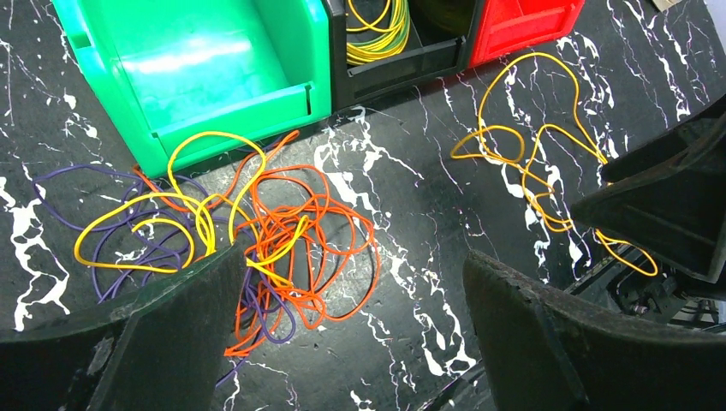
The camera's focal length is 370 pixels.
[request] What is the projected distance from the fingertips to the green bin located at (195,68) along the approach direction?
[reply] 0.150m
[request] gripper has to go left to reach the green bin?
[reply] yes
